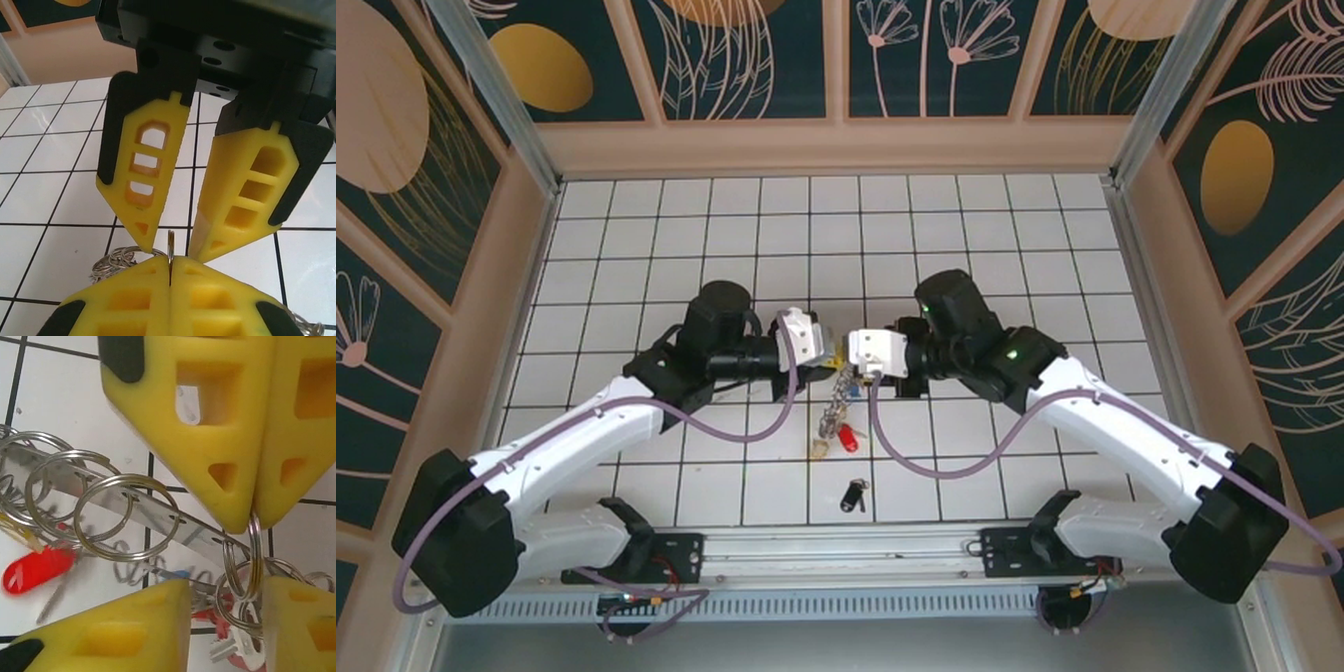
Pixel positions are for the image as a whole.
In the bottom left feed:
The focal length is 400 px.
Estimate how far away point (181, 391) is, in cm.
32.7
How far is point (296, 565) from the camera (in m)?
0.321
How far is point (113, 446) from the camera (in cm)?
29.2
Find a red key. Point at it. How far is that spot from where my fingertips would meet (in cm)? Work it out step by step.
Where the fingertips would meet: at (227, 599), depth ≈ 9.3 cm
Red key: at (35, 571), depth ≈ 23.8 cm
Forward = object depth − fingertip depth = 23.8 − 9.3 = 14.5 cm
Right of the fingertips ≈ -11.2 cm
Down from the fingertips ≈ 3.7 cm
Distance = √(forward² + right² + down²) = √(14.5² + (-11.2)² + 3.7²) = 18.7 cm
